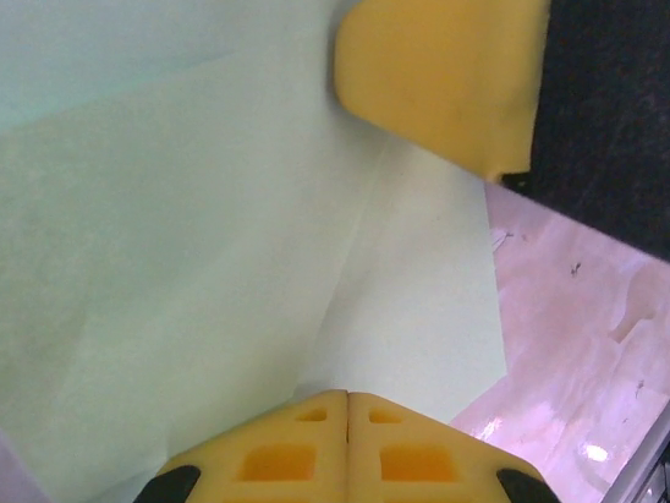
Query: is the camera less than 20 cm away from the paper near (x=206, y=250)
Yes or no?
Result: yes
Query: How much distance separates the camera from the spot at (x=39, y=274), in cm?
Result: 6.4 cm
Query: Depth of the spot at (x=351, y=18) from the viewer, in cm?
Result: 7.4 cm
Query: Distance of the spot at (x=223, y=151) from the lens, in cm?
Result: 7.4 cm
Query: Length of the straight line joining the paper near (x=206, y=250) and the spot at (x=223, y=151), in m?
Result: 0.016 m
